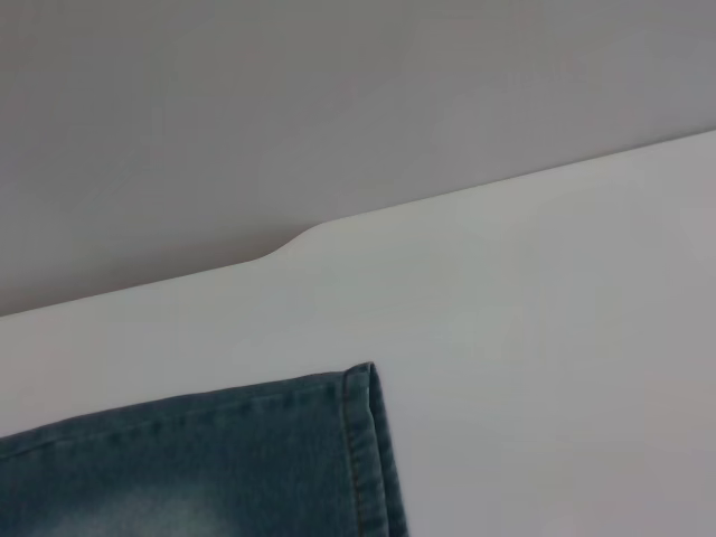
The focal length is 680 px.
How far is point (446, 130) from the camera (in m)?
0.439
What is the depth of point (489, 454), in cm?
35.6
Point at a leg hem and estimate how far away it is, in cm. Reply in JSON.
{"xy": [363, 446], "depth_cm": 38.0}
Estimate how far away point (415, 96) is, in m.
0.416
